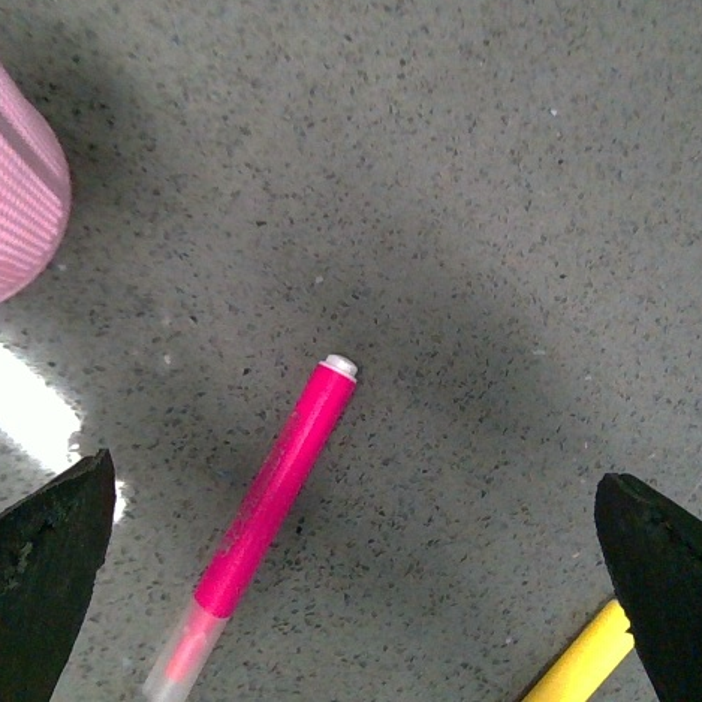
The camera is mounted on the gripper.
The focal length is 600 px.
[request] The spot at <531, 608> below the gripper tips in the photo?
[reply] Yes.
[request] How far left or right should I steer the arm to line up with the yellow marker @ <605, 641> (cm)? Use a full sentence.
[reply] Taken left-right from the claw, the yellow marker @ <605, 641> is located 10.8 cm right.
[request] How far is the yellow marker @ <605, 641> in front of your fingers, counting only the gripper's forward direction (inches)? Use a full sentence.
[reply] The forward distance from the fingertips along the gripper's pointing direction to the yellow marker @ <605, 641> is 2.7 in.
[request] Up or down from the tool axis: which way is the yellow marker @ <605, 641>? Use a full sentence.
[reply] To aim directly at the yellow marker @ <605, 641>, the end effector must shift, in its own frame, down.
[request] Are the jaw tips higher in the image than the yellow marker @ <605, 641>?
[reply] Yes.
